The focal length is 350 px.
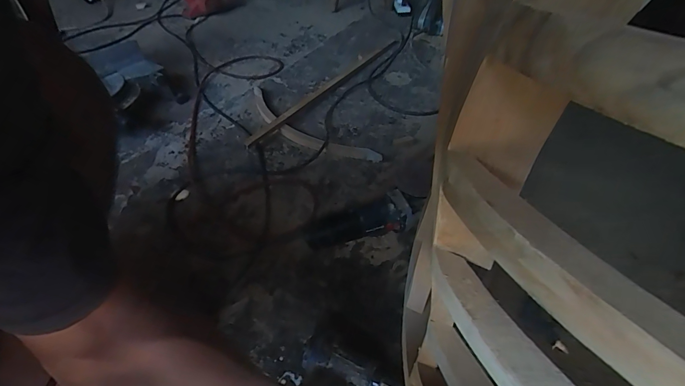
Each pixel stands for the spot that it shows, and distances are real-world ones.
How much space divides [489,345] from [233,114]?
0.968 metres

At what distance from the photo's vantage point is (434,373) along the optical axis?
1.056 ft

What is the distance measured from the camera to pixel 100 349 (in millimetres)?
250

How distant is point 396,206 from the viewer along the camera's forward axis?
661mm

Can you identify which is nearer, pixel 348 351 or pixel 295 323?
pixel 348 351

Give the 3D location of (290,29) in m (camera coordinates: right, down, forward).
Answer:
(-0.220, -0.696, 1.502)

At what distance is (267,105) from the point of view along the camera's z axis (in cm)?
100.7

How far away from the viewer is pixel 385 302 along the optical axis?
1.971ft

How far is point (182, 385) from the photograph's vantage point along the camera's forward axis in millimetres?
242

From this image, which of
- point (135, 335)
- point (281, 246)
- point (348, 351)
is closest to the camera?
point (135, 335)

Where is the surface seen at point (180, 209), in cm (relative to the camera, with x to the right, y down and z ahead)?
(-34.6, 3.5, 75.3)

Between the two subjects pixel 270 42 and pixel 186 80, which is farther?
pixel 270 42

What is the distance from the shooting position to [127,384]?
0.803ft

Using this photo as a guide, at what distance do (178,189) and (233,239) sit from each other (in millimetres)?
220

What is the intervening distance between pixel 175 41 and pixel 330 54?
0.632 meters

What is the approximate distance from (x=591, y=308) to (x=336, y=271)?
1.759 ft

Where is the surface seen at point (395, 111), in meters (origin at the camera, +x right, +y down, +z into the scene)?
(0.152, -0.236, 1.018)

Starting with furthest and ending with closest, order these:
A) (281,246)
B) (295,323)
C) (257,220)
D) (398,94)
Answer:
1. (398,94)
2. (257,220)
3. (281,246)
4. (295,323)

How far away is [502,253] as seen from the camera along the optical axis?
0.156m

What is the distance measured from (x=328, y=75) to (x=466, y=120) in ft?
3.378

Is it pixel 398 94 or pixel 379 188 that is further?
pixel 398 94

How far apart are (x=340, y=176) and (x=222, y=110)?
0.463 m

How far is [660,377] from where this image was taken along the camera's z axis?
0.365ft
